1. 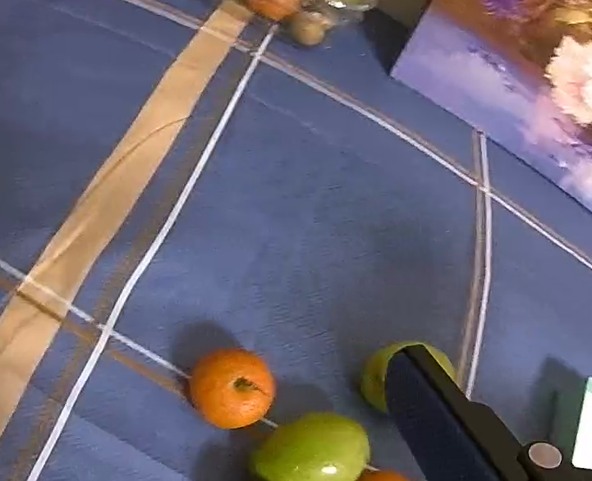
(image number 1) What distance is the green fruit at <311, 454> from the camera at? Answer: Approximately 19.4 centimetres.
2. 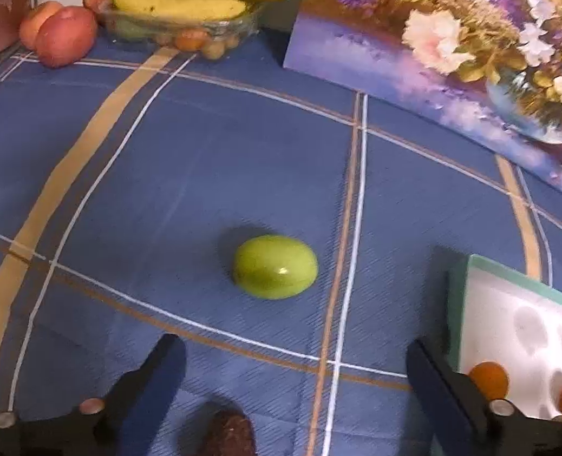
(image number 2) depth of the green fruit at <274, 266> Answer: Approximately 18.7 centimetres.
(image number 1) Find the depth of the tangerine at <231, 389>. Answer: Approximately 19.7 centimetres.
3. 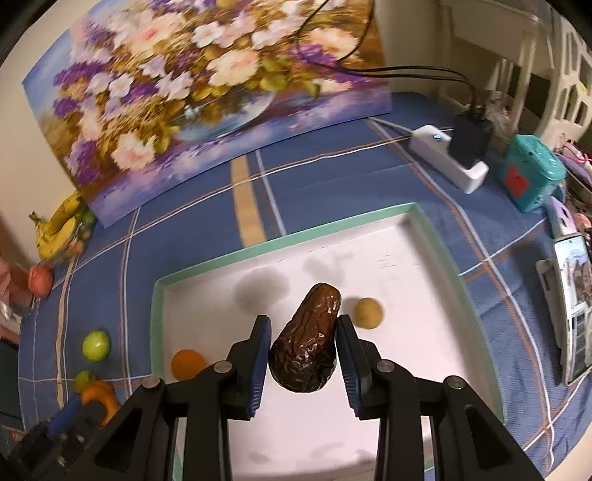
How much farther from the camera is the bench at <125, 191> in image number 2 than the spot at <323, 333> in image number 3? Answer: 12.3 centimetres.
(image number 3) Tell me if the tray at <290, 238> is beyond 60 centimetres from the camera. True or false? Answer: False.
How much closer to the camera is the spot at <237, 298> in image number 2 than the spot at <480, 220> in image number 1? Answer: 14.6 centimetres.
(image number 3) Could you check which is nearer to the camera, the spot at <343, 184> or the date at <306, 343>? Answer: The date at <306, 343>.
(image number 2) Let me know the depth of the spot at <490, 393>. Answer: Approximately 16.9 centimetres.
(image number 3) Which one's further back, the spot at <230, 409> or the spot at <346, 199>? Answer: The spot at <346, 199>.
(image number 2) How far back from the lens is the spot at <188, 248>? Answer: Approximately 21.3 centimetres.
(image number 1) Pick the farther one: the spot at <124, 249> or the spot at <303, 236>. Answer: The spot at <303, 236>.
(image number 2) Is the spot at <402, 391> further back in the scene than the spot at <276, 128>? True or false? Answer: False.
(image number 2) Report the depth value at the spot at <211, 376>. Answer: Approximately 17.6 centimetres.
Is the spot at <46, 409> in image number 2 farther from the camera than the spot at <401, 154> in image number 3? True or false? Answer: False.
